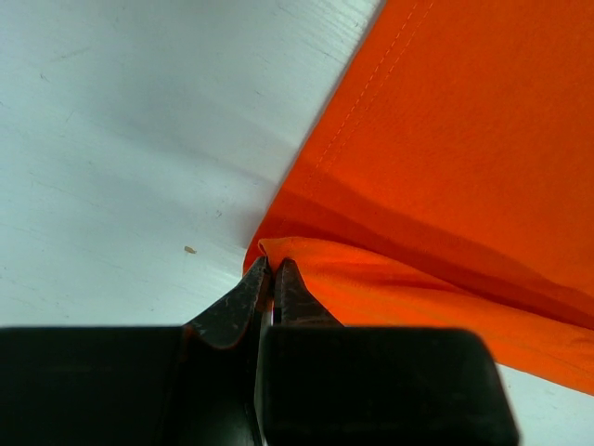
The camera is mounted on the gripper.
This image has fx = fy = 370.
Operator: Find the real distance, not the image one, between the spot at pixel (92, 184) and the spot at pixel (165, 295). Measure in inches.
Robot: About 3.1in.
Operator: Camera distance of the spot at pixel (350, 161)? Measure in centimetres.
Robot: 18.2cm or so.
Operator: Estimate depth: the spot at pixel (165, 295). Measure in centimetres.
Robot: That's 22.5cm.
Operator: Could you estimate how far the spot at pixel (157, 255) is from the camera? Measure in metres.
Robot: Roughly 0.209m from the viewpoint.
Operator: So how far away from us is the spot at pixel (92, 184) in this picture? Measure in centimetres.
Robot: Estimated at 18.5cm.
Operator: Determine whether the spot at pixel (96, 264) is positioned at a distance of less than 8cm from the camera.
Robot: Nope
